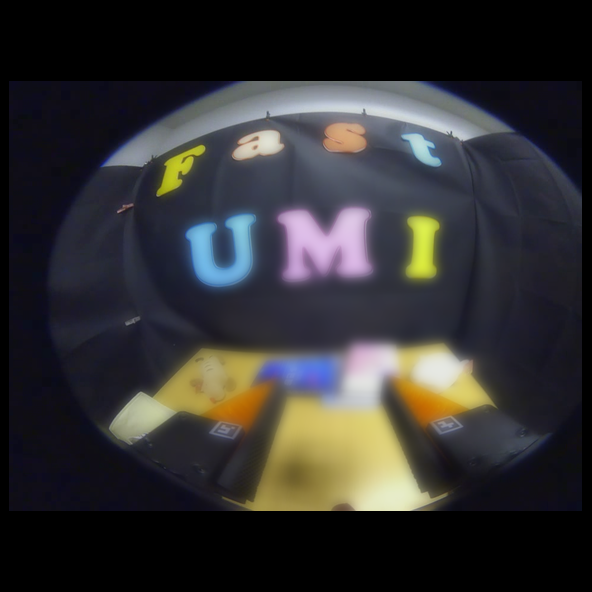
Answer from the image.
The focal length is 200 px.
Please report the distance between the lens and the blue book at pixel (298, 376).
~55.8 cm.

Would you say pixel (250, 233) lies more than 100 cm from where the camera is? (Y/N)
N.

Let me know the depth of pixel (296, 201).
~67.4 cm.

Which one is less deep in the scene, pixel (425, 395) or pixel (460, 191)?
Pixel (425, 395).

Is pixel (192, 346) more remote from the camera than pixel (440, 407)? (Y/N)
Y.

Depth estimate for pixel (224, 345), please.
~95.6 cm.

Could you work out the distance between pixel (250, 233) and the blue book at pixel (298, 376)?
~62.3 cm.

